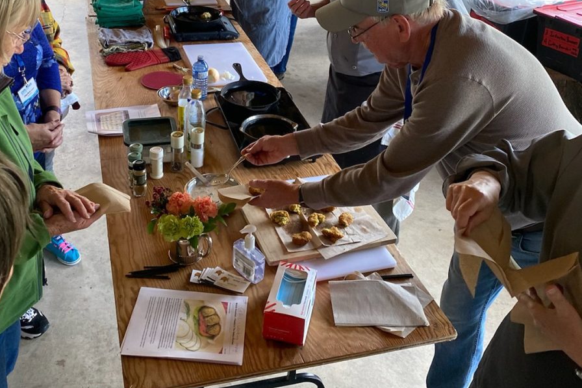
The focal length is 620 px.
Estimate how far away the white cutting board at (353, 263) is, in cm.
179.1
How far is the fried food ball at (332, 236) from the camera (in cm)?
183.9
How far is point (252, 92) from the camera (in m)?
2.50
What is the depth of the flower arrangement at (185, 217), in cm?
178.6
